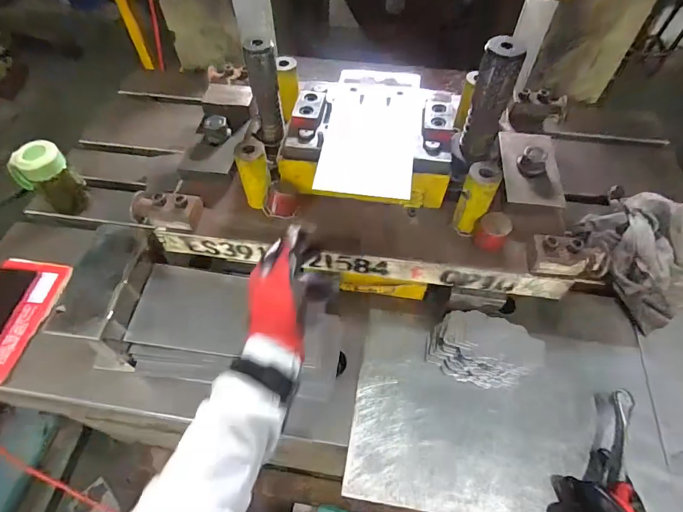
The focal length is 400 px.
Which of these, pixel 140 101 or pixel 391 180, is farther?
pixel 140 101

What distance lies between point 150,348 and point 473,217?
19.01 inches

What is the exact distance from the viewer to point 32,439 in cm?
125.7

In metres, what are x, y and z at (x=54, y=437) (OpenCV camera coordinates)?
(-0.941, 0.596, 1.327)

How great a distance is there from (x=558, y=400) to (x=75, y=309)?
0.658 meters

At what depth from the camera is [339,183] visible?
507 mm

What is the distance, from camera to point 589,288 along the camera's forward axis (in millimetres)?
666

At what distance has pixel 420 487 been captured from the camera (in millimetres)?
508

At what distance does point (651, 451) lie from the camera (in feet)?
1.755

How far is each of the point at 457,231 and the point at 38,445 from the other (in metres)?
1.468

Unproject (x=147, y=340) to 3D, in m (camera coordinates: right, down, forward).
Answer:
(-0.270, 0.117, 0.563)

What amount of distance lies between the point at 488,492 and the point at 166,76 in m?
1.275

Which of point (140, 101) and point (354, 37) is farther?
point (354, 37)

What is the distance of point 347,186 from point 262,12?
793mm

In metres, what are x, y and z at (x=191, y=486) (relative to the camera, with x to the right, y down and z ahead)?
(-0.119, 0.183, 0.320)

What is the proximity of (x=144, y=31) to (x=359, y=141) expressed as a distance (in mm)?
931

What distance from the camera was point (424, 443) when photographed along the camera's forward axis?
21.13 inches

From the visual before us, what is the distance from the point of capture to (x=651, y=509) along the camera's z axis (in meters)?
0.518

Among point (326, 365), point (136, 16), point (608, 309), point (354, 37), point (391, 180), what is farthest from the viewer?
point (354, 37)

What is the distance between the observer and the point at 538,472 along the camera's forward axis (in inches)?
20.23

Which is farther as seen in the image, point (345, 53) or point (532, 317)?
point (345, 53)

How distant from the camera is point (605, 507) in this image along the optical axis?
432 millimetres

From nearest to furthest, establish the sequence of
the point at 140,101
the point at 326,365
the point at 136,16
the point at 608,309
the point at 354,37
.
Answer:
1. the point at 326,365
2. the point at 608,309
3. the point at 140,101
4. the point at 136,16
5. the point at 354,37
